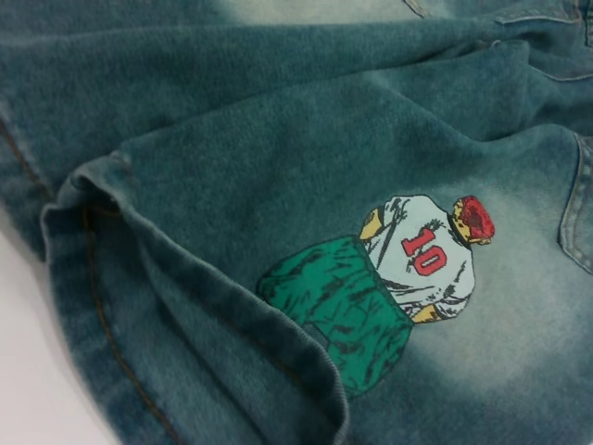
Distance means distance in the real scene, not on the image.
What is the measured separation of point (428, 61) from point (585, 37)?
195 millimetres

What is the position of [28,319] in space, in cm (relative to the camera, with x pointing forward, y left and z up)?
(17.8, 8.2, -2.9)

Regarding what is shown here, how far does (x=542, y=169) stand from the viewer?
0.306 meters

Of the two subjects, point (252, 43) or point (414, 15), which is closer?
point (252, 43)

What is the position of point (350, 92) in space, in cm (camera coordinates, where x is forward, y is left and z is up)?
(24.8, -2.6, 5.9)

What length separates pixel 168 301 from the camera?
0.618 feet

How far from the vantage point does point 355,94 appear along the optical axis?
246 mm

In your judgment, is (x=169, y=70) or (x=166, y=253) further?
(x=169, y=70)

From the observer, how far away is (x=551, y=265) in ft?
0.972

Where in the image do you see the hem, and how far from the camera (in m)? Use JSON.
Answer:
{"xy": [119, 241], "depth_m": 0.191}

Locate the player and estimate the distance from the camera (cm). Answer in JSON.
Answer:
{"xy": [407, 268], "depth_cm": 25.2}

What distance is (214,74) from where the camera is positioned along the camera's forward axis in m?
0.232

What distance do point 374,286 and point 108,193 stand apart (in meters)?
0.115

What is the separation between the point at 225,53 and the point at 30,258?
0.362 ft

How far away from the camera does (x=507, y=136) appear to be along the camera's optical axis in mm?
297

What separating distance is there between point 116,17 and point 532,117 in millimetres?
225

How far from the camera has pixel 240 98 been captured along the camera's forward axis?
0.771 feet

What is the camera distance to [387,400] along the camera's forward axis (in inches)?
8.64

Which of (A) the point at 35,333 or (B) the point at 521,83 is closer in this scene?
(A) the point at 35,333
